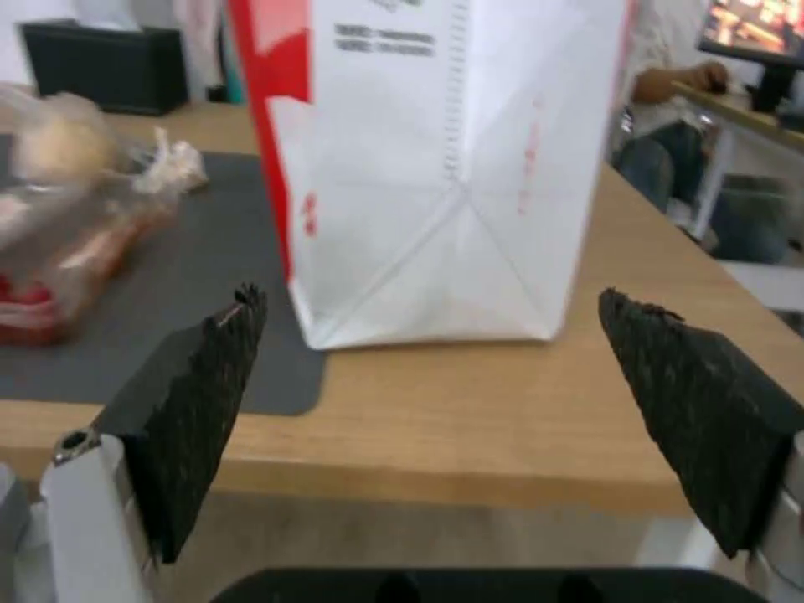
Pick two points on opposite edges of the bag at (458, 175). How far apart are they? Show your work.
Actual size ≈ 23.4 cm
Opposite edges: (265, 175), (597, 175)
Size in pixels = 597 - 265 = 332 px
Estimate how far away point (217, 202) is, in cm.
46.7
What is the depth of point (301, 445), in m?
0.245
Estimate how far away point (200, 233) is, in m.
0.414
